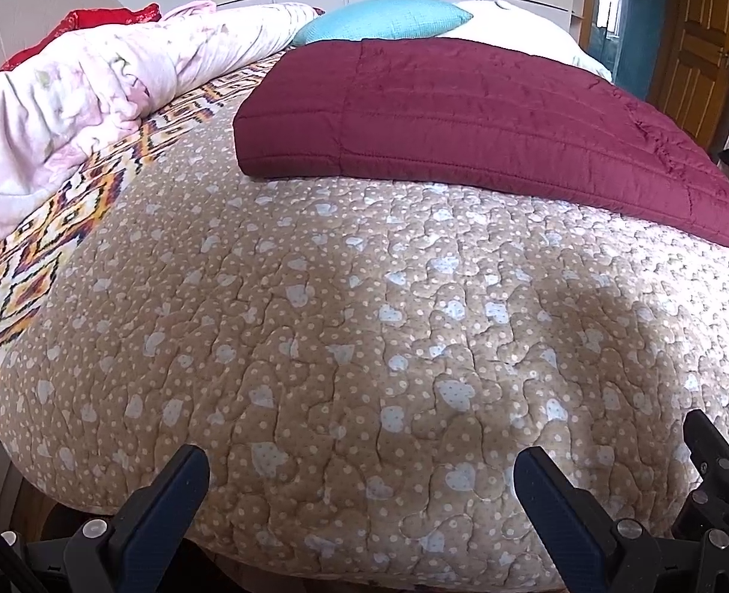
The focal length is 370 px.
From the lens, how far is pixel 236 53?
29.36 inches

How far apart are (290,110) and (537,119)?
196mm

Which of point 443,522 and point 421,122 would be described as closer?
point 443,522

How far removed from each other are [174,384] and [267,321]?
0.062 meters

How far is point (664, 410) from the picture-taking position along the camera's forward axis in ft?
0.498

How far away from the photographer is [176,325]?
0.658 feet

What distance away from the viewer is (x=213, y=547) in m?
0.134

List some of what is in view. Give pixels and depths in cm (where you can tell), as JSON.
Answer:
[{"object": "teal pillow", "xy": [389, 17]}, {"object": "pink duvet", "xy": [35, 122]}, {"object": "dark red quilted garment", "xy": [485, 128], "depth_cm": 24.8}, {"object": "beige quilted bedspread", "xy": [365, 333], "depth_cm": 19.2}]

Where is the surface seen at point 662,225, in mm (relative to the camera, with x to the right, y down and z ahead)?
(292, -81, 274)

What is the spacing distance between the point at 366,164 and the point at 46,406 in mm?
288

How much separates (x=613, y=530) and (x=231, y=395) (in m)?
0.166

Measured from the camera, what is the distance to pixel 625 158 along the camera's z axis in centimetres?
23.6

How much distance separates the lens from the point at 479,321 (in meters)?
0.198

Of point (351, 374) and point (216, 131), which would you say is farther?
point (216, 131)

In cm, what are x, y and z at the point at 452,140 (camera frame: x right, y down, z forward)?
(6.5, -11.7, 25.5)

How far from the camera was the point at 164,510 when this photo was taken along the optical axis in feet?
0.227

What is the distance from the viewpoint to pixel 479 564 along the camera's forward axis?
0.122m

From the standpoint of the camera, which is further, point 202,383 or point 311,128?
point 311,128
